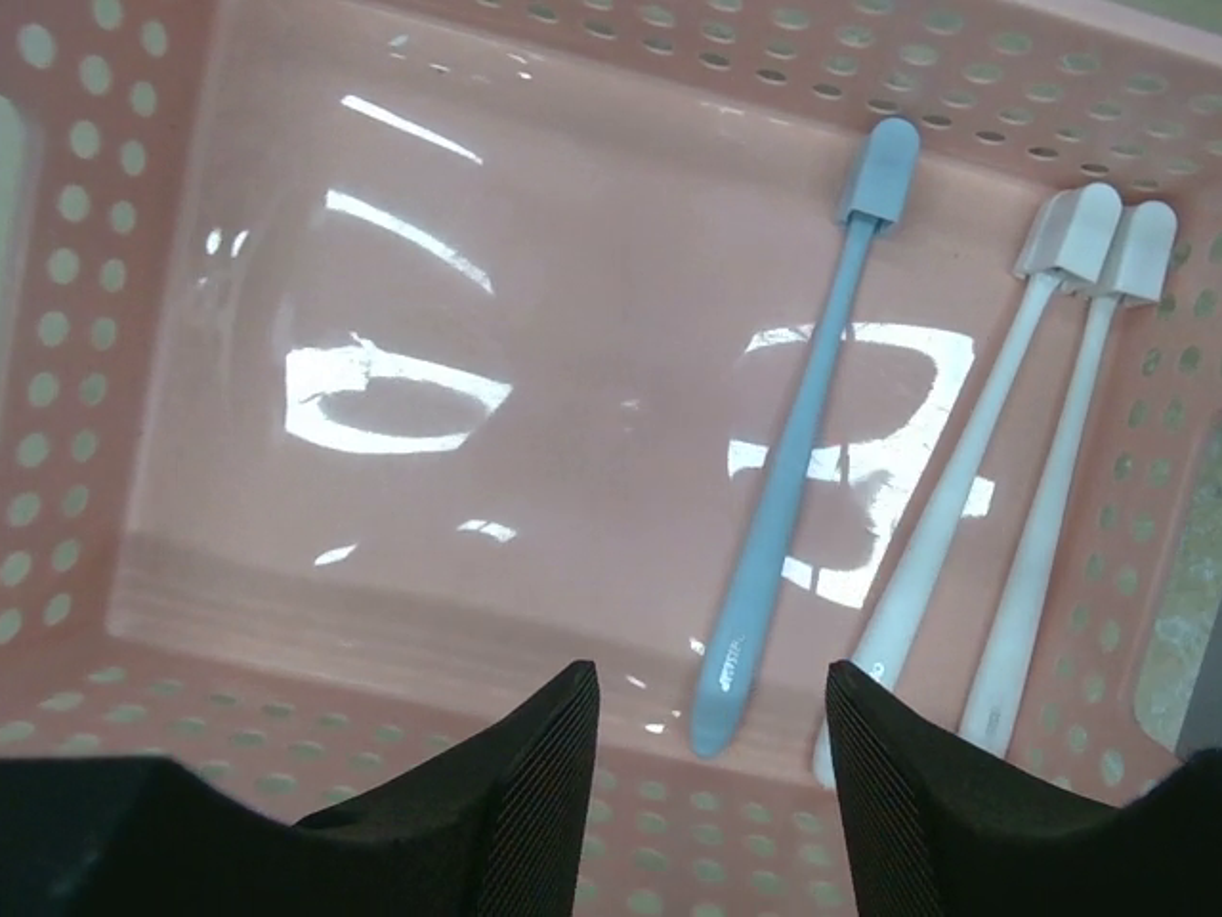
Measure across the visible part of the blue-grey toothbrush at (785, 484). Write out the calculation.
True size ≈ 18.5 cm
Endpoints: (701, 755), (900, 119)
Apparent size = √((900 - 701)² + (755 - 119)²) = 666 px
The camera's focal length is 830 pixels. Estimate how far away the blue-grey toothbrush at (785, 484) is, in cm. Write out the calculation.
Depth = focal length × true size / apparent size = 830 × 18.5 / 666 = 23.1 cm
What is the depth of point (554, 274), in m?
0.233
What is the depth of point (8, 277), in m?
0.178
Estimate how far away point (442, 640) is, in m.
0.243
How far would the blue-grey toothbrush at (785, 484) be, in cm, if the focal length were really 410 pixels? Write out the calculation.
Depth = focal length × true size / apparent size = 410 × 18.5 / 666 = 11.4 cm
